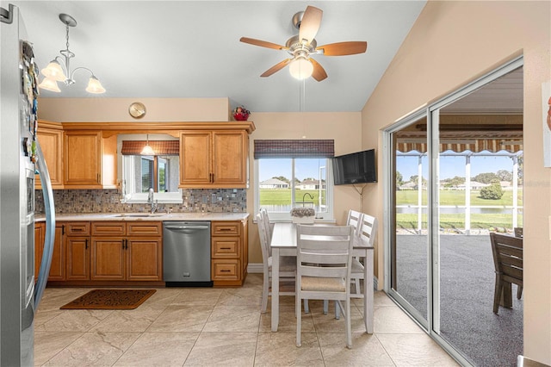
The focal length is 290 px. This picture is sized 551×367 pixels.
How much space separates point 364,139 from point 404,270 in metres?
1.94

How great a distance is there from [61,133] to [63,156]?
321mm

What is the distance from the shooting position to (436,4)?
7.90 feet

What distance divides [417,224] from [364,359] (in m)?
1.46

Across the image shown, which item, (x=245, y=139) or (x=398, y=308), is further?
(x=245, y=139)

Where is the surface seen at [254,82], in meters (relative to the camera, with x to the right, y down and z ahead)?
(-0.28, -1.34, 3.78)

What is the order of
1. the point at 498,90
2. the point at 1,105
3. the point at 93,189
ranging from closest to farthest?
the point at 1,105, the point at 498,90, the point at 93,189

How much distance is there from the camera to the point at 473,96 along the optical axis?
210cm

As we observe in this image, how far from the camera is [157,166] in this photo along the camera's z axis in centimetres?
443

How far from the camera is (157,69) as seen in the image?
3.53 meters

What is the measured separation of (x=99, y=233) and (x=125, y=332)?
158cm

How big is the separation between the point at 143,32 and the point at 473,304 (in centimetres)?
390

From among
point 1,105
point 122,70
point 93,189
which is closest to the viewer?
point 1,105

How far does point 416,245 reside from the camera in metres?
3.05

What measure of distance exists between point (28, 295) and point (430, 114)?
9.72ft

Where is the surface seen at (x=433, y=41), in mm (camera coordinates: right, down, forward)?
(1350, -1210, 2436)

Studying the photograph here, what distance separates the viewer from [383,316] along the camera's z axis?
9.62ft

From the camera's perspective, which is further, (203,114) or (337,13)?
(203,114)

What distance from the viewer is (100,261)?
369cm

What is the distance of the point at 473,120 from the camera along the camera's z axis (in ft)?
6.97

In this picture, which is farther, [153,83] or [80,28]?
[153,83]

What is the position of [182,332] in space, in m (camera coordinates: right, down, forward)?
(-0.85, 1.36, 2.60)

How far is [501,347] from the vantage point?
201 centimetres
